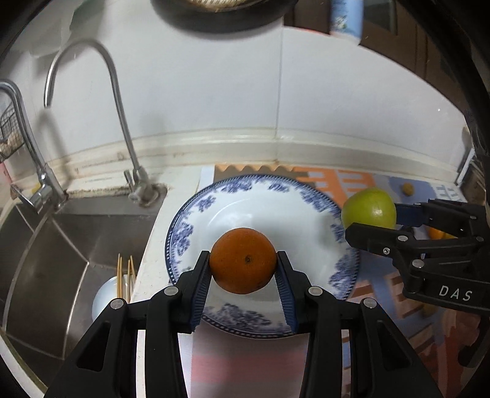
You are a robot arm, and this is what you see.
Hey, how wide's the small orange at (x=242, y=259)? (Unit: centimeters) 3.8 centimeters
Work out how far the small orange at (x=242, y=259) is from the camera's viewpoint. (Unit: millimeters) 96 millimeters
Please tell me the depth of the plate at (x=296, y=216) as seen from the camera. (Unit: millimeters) 231 millimeters
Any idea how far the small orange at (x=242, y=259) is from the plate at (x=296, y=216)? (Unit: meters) 0.152 meters
